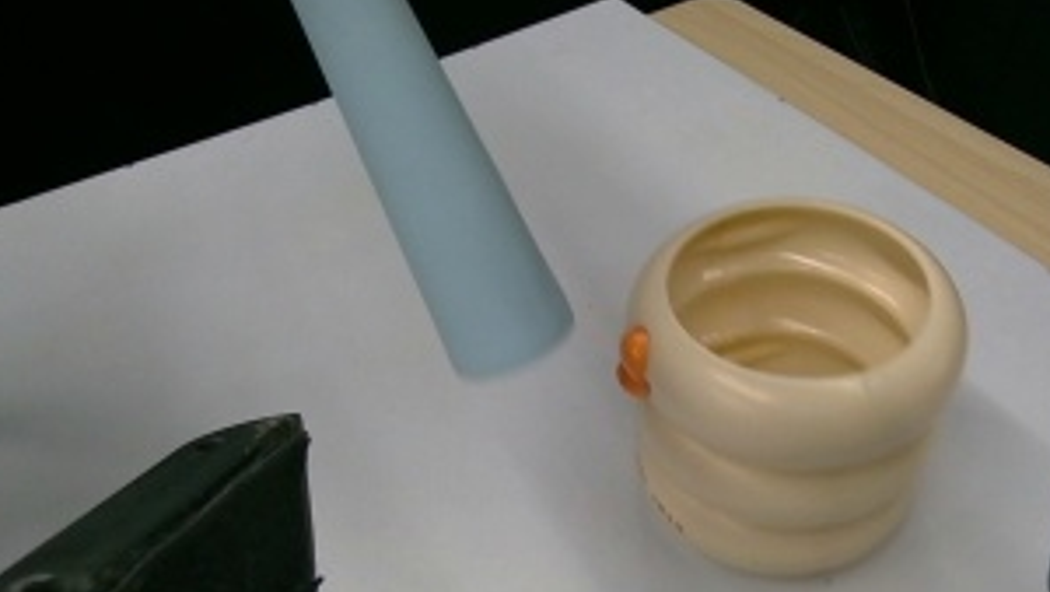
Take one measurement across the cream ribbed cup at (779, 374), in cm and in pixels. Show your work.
Physical size: about 12.5 cm
Edges: (711, 553), (844, 207)
Size in pixels = sqrt((844 - 711)^2 + (553 - 207)^2) = 371 px
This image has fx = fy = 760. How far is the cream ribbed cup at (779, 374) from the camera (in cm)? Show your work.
Distance = focal length * physical size / size in pixels = 760 * 12.5 / 371 = 25.6 cm
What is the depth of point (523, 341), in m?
0.16
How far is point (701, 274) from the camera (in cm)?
25.9
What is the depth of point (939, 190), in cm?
42.9
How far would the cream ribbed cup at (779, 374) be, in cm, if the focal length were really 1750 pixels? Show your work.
Distance = focal length * physical size / size in pixels = 1750 * 12.5 / 371 = 59.0 cm
